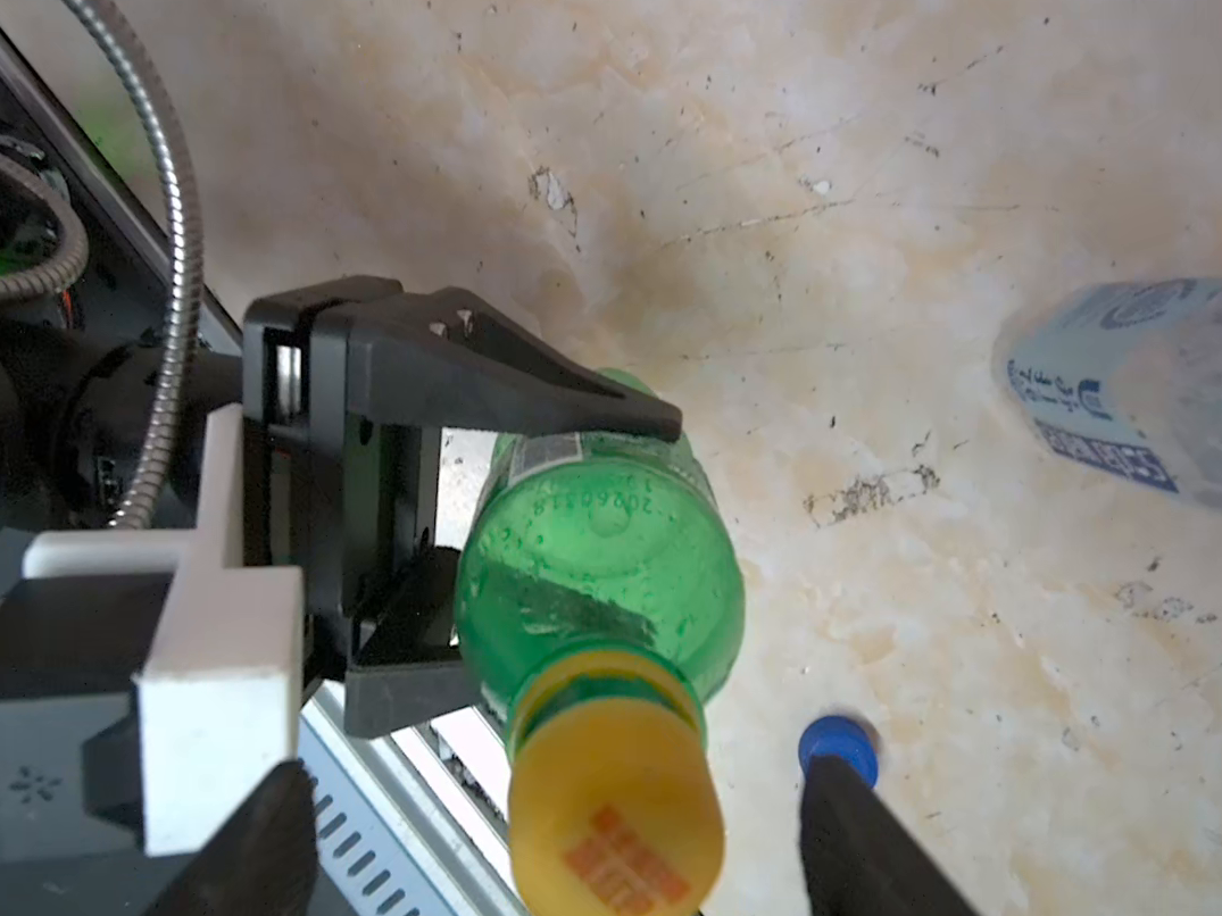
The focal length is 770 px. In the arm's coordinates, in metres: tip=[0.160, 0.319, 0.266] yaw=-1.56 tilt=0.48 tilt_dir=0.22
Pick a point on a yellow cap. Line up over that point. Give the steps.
Yellow cap: pixel (613, 844)
Spot straight below the gripper: (564, 817)
Offset right in the image ≈ 0.007 m
Offset up in the image ≈ 0.000 m
Image right, in the arm's axes = (cos(yaw), sin(yaw)) = (cos(-1.56), sin(-1.56)) = (0.011, -1.000)
Image up, in the arm's axes = (-sin(yaw), cos(yaw)) = (1.000, 0.011)
Move = offset right * image right + offset up * image up = 0.007 * (0.011, -1.000) + 0.000 * (1.000, 0.011) = (0.000, -0.007) m
Target = tip + move = (0.160, 0.319) + (0.000, -0.007) = (0.160, 0.312) m
Length of the move = sqrt(0.000^2 + (-0.007)^2) = 0.007 m
Already lined up (within 0.02 m)? 0.007 < 0.02, so yes
